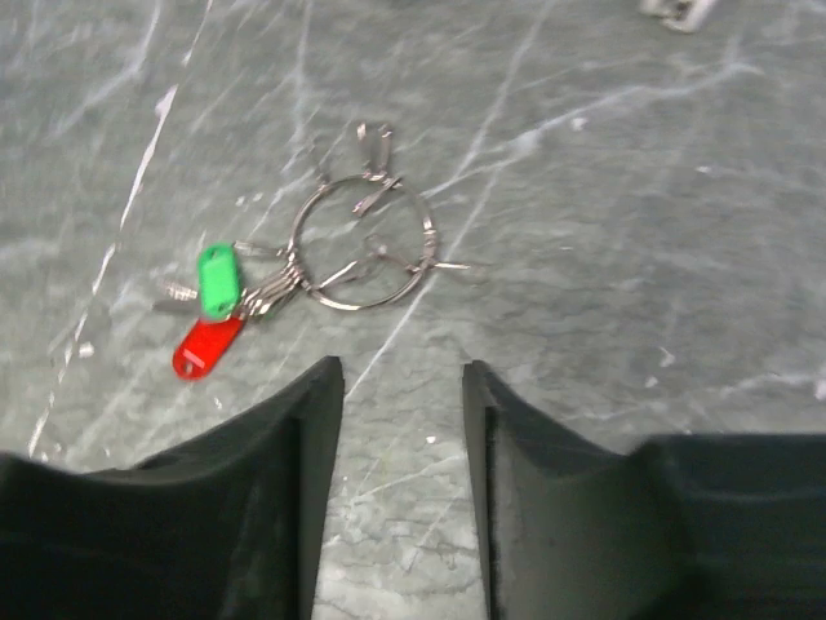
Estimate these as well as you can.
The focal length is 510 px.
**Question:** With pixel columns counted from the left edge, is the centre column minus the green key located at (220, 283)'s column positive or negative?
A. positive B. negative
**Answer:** A

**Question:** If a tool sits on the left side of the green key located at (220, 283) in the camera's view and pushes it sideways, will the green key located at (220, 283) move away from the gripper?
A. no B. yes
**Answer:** A

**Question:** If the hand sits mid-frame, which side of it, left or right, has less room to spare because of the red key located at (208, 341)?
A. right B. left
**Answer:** B

